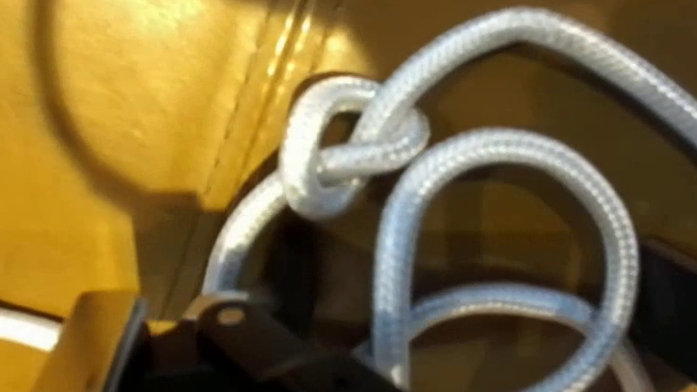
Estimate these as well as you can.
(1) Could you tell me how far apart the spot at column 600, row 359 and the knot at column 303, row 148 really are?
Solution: Just about 7.8 centimetres.
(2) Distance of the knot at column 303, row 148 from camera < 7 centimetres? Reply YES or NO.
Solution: NO
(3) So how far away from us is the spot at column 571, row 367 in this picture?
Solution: About 15.1 centimetres from the camera.
